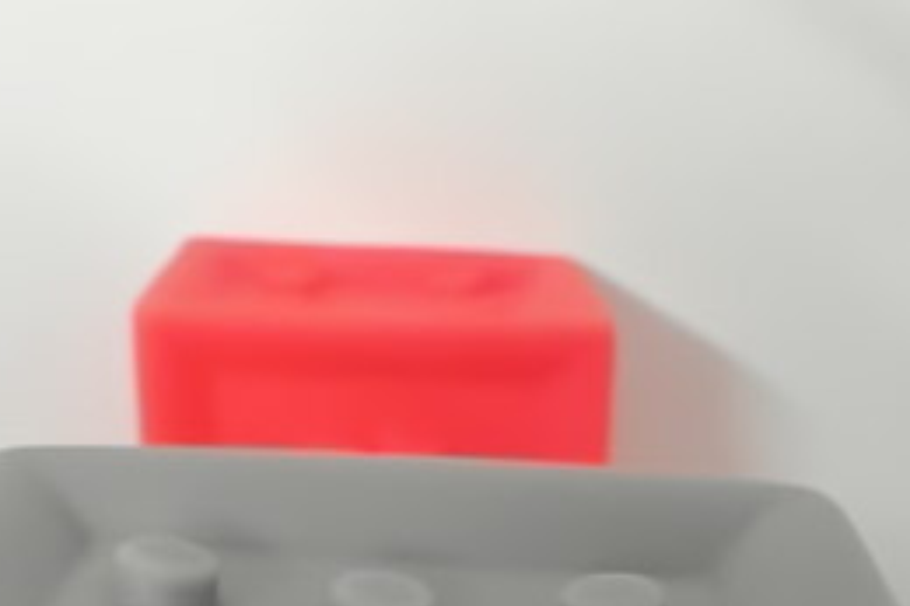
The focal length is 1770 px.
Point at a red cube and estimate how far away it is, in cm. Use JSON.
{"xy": [271, 345], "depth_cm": 19.3}
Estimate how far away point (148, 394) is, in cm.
19.4
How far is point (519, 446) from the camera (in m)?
0.20
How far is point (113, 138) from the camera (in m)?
0.24
